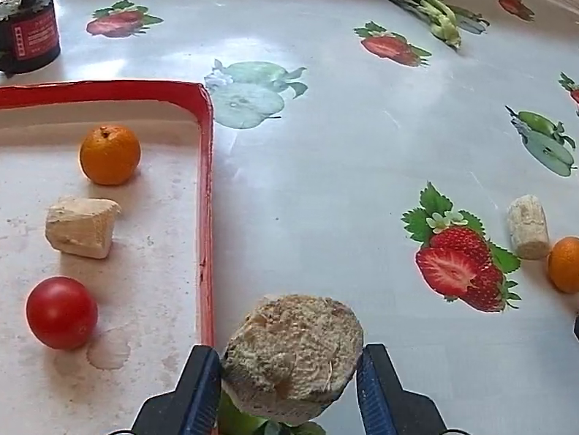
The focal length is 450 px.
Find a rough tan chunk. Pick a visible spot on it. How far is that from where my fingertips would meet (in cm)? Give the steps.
Where the fingertips would meet: at (285, 358), depth ≈ 13.1 cm
Rough tan chunk: at (291, 360), depth ≈ 10.7 cm
Ahead = object depth − fingertip depth = 10.7 − 13.1 = -2.4 cm
Right of the fingertips ≈ 0.1 cm
Down from the fingertips ≈ -0.6 cm
Distance = √(ahead² + right² + down²) = √((-2.4)² + 0.1² + (-0.6)²) = 2.5 cm
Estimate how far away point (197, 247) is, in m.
0.22
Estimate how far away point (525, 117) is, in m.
0.37
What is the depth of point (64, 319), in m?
0.17
